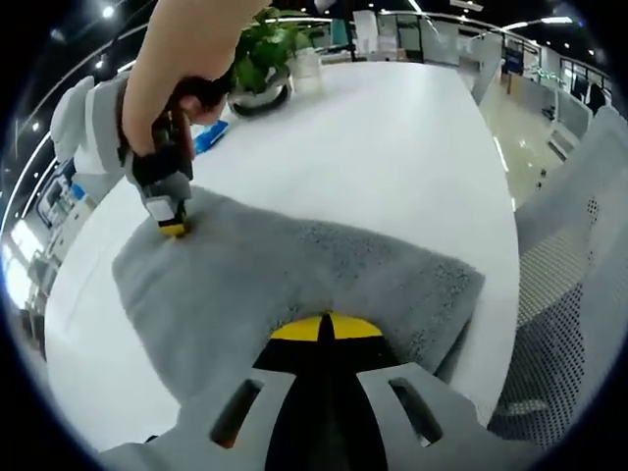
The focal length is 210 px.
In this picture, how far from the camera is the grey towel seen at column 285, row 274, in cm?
14.2

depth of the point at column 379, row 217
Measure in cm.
17.0

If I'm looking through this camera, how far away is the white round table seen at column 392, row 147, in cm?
24.1

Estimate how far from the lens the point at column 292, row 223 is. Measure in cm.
16.6

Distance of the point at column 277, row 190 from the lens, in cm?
22.1

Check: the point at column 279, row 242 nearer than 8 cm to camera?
no

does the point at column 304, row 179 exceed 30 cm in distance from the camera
no

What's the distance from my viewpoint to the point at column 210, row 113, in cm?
11.9

